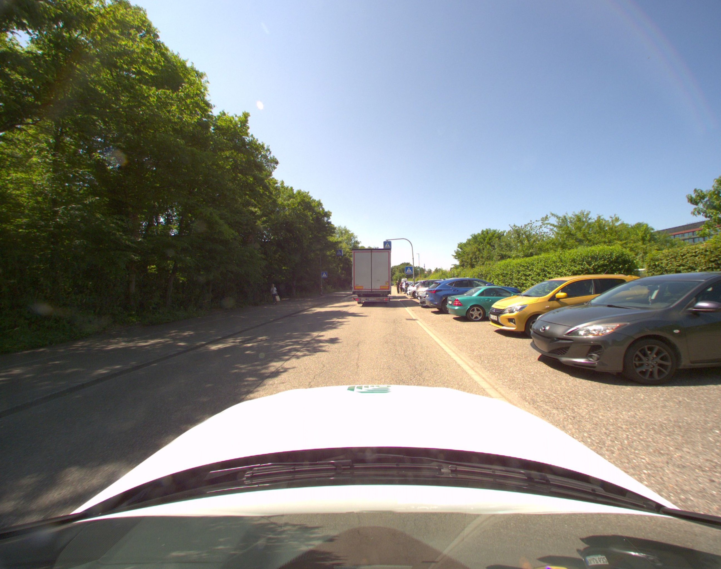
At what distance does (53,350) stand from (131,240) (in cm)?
451

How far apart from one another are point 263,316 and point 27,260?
7.81 meters

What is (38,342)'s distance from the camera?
7.21 m

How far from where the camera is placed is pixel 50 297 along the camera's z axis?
348 inches

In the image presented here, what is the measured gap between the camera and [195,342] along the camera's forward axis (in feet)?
25.1

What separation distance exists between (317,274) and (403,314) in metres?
29.6

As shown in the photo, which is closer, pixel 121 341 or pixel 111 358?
pixel 111 358

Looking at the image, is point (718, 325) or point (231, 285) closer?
point (718, 325)

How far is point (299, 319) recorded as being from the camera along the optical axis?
12.6 meters

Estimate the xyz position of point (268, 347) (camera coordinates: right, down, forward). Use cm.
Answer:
(-242, 159, 669)

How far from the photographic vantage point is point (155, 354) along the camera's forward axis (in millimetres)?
6264

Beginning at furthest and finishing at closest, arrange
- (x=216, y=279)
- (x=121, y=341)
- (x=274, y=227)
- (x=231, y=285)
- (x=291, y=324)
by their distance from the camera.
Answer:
(x=274, y=227) → (x=231, y=285) → (x=216, y=279) → (x=291, y=324) → (x=121, y=341)

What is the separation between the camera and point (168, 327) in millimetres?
10312

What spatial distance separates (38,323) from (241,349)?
6.76m

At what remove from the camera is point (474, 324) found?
30.8 feet

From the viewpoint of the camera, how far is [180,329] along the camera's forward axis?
10014 millimetres

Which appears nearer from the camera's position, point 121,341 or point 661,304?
point 661,304

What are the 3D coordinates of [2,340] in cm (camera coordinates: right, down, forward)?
(-917, 142, 681)

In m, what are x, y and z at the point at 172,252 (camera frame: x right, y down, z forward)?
(-8.51, -1.31, 11.91)

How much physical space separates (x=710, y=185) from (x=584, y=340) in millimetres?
8019

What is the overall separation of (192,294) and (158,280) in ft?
5.29

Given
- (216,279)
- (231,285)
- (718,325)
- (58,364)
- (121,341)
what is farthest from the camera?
(231,285)

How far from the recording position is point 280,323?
1148cm
